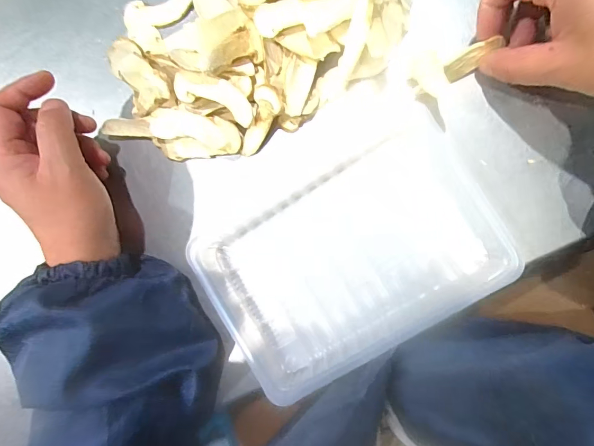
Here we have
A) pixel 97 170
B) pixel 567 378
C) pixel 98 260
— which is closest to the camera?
pixel 567 378

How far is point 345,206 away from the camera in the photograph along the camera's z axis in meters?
0.299

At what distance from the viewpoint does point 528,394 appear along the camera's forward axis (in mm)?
179

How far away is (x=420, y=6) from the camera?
0.946ft

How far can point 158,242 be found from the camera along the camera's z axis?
32.6 centimetres

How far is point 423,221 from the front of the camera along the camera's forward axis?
293mm

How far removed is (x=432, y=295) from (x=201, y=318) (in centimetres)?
17.7

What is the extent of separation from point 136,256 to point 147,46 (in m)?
0.171

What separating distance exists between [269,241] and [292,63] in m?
0.138

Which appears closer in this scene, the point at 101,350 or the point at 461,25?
the point at 101,350

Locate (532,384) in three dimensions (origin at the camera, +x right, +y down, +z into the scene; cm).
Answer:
(11.4, 7.8, 18.4)

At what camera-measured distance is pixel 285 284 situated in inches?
12.15

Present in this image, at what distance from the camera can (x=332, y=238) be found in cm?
30.0

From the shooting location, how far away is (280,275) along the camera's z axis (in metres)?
0.309

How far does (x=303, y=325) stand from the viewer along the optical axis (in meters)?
0.306

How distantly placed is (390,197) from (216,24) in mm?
184

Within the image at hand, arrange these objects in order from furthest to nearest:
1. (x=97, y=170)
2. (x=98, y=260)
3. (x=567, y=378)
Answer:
(x=97, y=170), (x=98, y=260), (x=567, y=378)

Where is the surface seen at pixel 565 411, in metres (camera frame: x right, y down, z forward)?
(0.118, 0.083, 0.167)

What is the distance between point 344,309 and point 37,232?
228 millimetres

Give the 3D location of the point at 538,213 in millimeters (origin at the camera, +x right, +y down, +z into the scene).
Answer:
(176, -7, 277)

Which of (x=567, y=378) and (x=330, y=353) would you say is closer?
(x=567, y=378)

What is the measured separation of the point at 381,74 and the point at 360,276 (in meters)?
0.157

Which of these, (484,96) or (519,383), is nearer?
(519,383)
